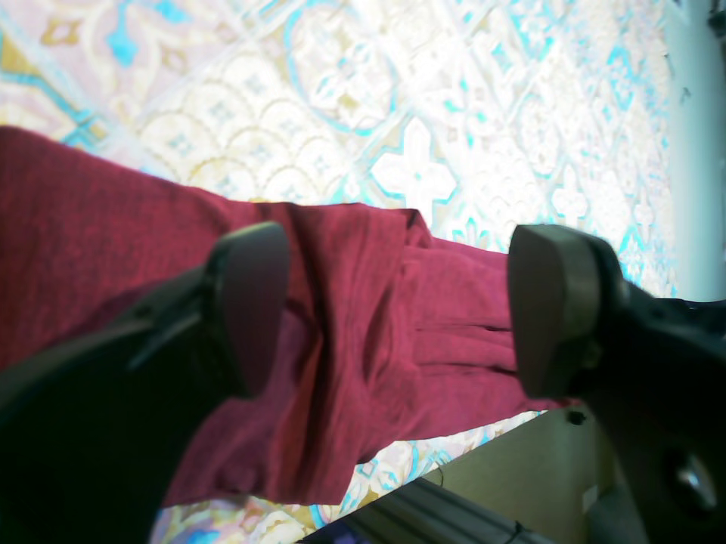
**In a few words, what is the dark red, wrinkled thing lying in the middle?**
A piece of cloth or clothing

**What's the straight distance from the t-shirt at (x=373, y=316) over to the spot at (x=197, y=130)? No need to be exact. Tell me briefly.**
Straight-line distance, the t-shirt at (x=373, y=316) to the spot at (x=197, y=130): 0.14 m.

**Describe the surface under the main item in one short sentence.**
It is a pale surface with a decorative tile pattern in blue, yellow and pink.

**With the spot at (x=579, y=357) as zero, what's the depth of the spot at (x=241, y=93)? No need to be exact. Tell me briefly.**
Measured from the camera, the spot at (x=241, y=93) sits behind the spot at (x=579, y=357) by 0.16 m.

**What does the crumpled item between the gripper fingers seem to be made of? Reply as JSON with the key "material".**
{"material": "fabric"}

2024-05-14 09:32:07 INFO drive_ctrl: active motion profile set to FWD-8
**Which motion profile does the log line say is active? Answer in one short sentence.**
The active motion profile is FWD-8.

